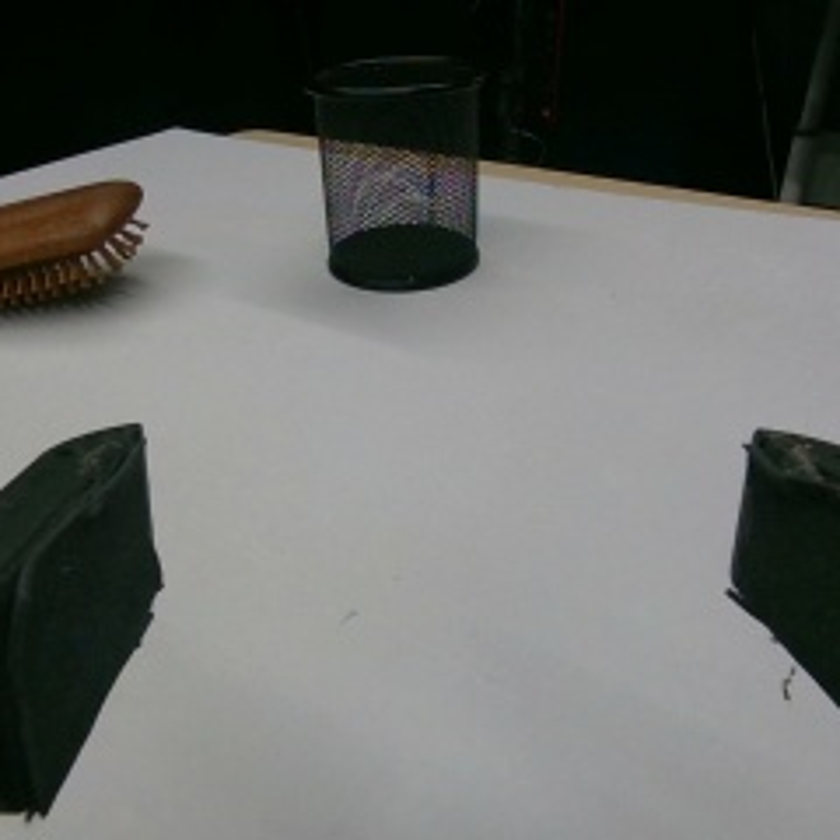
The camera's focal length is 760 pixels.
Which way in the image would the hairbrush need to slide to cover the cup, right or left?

right

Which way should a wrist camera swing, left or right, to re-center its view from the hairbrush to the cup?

right

